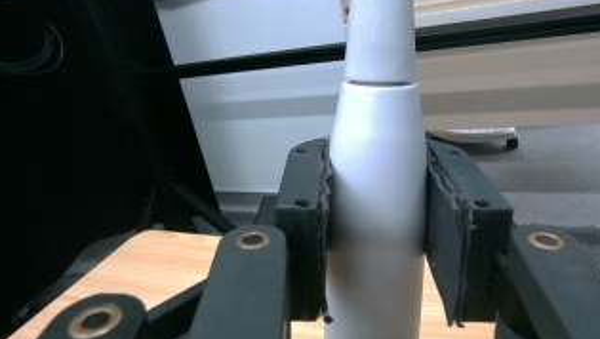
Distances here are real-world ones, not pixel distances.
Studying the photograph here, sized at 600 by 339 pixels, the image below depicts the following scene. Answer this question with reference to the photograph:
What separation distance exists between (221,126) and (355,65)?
1.68 m

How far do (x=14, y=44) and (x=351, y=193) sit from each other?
57.67 inches

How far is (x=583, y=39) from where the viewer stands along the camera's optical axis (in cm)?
103.9

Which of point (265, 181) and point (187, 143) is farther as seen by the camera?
point (265, 181)

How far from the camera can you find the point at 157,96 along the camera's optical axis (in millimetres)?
1496

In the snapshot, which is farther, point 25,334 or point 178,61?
point 178,61

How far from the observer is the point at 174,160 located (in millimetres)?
1611

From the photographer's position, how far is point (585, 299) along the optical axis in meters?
0.05

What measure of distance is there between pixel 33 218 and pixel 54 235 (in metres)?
0.09

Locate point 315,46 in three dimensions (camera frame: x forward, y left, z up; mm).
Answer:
(1067, -41, 321)

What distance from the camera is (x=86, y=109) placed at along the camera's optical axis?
1426 millimetres

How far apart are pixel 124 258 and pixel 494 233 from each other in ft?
1.94

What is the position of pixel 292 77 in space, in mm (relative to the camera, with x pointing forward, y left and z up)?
(1484, 25, 333)

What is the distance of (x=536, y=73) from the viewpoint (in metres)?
1.13

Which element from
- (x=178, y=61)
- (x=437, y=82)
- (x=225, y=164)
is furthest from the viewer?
(x=225, y=164)

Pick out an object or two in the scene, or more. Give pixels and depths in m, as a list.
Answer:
- white electric toothbrush [374, 206]: 0.091 m

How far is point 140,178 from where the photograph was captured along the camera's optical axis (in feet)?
5.15

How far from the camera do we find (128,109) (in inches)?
55.46
